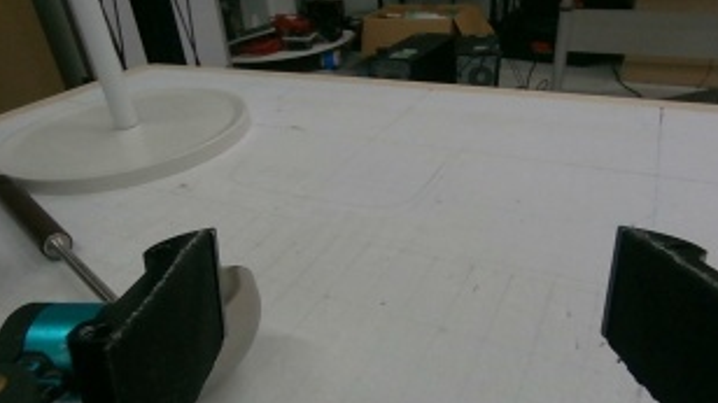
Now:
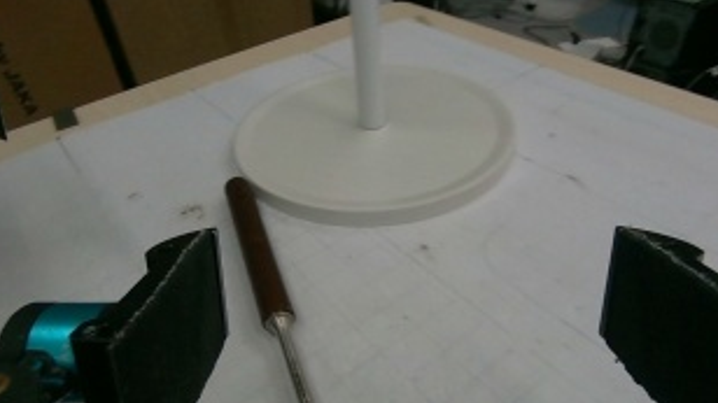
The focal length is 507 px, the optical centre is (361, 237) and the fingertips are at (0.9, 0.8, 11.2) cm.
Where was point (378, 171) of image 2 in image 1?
[135, 150]
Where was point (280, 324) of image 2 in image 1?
[57, 243]
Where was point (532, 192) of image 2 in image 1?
[265, 140]
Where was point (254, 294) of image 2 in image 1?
[29, 236]
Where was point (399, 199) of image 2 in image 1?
[155, 160]
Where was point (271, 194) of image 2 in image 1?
[39, 181]
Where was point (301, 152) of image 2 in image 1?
[63, 153]
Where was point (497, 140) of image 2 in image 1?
[234, 115]
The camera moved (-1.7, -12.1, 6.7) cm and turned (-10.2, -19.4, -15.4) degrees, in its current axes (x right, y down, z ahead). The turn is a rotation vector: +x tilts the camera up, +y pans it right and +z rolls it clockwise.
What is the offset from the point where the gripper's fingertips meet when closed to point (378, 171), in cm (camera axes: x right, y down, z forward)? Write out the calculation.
In image 1: (135, 150)
Lens distortion: small
With the camera's turn undone = (135, 150) rotated by (10.2, 19.4, 15.4) degrees = (353, 30)
Disparity in y = 30 - 171 = -141 px
Pixels from centre = 30 - 237 = -207 px
Depth = (focal length * move down - pixels from centre * move ahead) / disparity = (507 * (-12.1) - (-207) * 6.7) / (-141) = (-6134.7 - (-1386.9)) / (-141) = -4747.8 / (-141) = 33.7 cm
Right of the camera = (x - centre x) * depth / focal length = (378 - 361) * 33.7 / 507 = 1.1 cm
Down from the camera = (y - centre y) * depth / focal length = (171 - 237) * 33.7 / 507 = -4.4 cm
From the fingertips = (right, down, depth) - fingertips = (1.1, -4.4, 33.7) - (0.9, 0.8, 11.2) = (0.2, -5.2, 22.5) cm
Between the fingers? no
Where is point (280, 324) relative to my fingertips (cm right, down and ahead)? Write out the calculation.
In image 1: (57, 243)
Lens distortion: small
With the camera's turn undone = (57, 243) rotated by (10.2, 19.4, 15.4) degrees = (271, 105)
Disparity in y = 105 - 324 = -219 px
Pixels from centre = 105 - 237 = -132 px
Depth = (focal length * move down - pixels from centre * move ahead) / disparity = (507 * (-12.1) - (-132) * 6.7) / (-219) = (-6134.7 - (-884.4)) / (-219) = -5250.3 / (-219) = 24.0 cm
Right of the camera = (x - centre x) * depth / focal length = (280 - 361) * 24.0 / 507 = -3.8 cm
Down from the camera = (y - centre y) * depth / focal length = (324 - 237) * 24.0 / 507 = 4.1 cm
From the fingertips = (right, down, depth) - fingertips = (-3.8, 4.1, 24.0) - (0.9, 0.8, 11.2) = (-4.7, 3.3, 12.8) cm
Between the fingers? no
